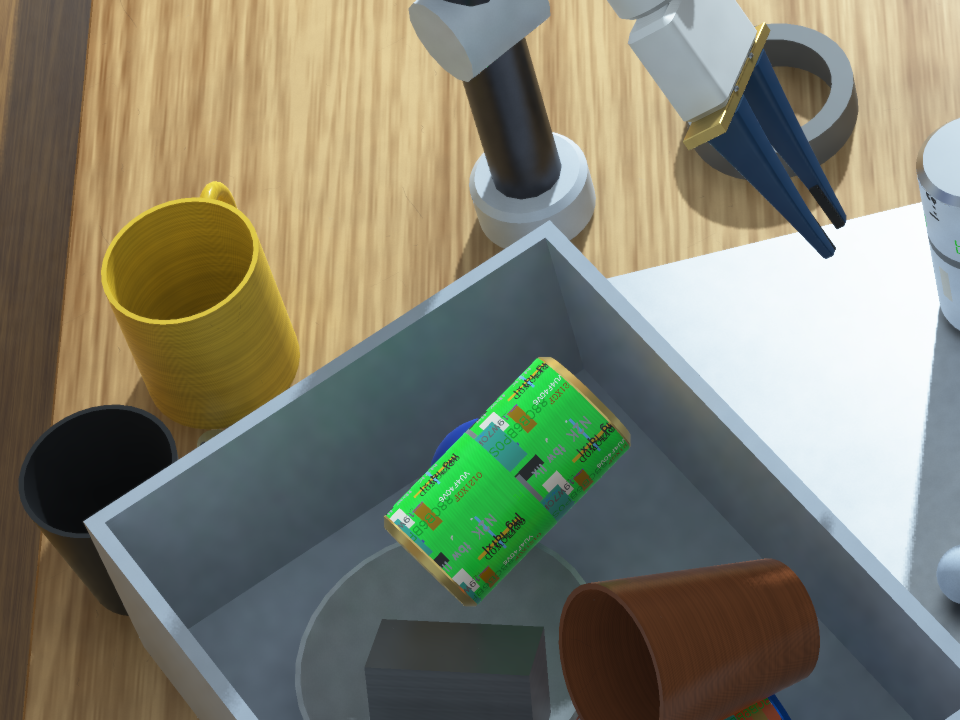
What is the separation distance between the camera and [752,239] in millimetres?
2218

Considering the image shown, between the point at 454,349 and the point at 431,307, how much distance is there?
3.9cm

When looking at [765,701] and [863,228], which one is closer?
[765,701]

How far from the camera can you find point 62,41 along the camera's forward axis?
2.814m

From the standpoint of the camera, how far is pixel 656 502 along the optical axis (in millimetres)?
2111

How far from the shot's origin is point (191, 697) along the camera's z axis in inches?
81.09

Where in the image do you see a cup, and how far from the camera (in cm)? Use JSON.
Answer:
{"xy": [687, 642], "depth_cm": 185.1}

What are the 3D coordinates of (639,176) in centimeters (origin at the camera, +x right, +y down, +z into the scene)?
(9.3, -10.7, 226.4)

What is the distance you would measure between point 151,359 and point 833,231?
0.394 metres

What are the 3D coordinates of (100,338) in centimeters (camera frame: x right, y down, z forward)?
(-22.2, -1.3, 227.2)

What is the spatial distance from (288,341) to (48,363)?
1.653 feet

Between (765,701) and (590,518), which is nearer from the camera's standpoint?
(765,701)

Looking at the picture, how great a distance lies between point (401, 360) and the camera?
2.084 meters

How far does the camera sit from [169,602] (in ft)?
6.887

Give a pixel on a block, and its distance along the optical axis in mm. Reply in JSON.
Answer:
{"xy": [457, 672], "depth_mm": 1951}

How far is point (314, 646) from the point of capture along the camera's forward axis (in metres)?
2.056

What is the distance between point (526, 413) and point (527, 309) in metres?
0.165

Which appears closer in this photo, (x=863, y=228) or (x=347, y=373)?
(x=347, y=373)

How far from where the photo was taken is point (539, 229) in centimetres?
209.2
